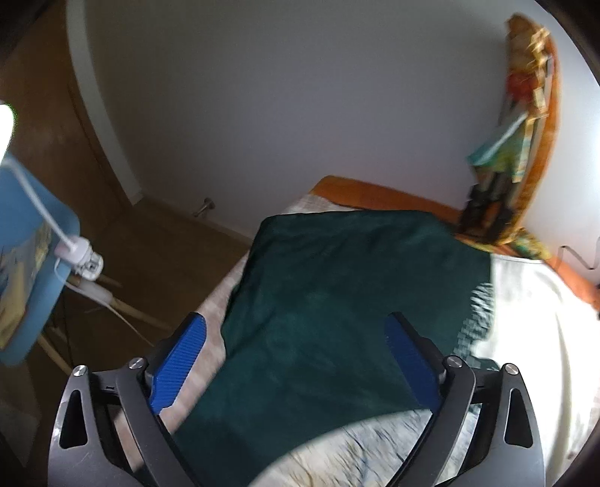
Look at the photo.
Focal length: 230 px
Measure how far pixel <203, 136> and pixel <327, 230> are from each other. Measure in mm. 500
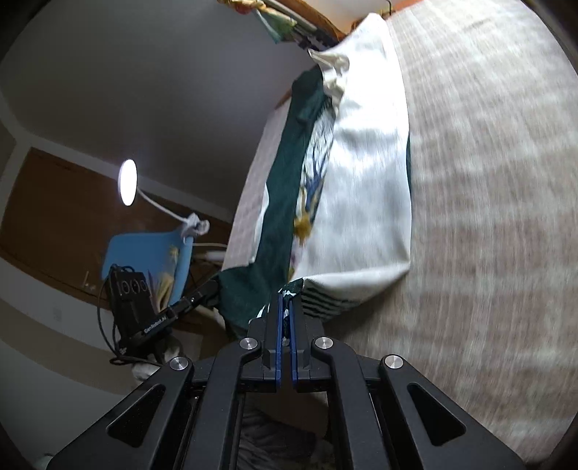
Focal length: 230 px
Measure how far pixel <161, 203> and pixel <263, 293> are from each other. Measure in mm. 1483
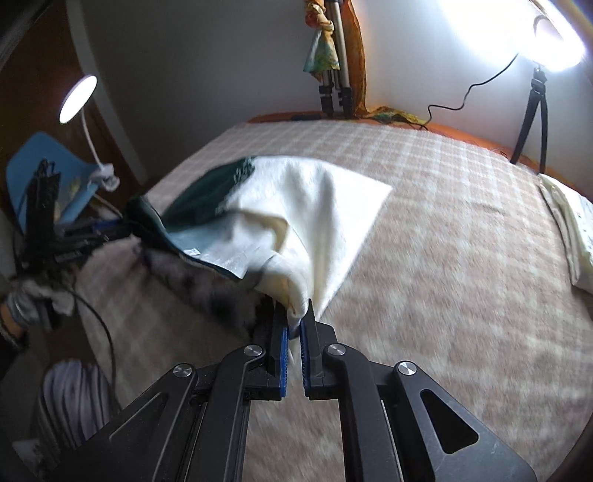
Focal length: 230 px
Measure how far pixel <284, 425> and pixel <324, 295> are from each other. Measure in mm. 104
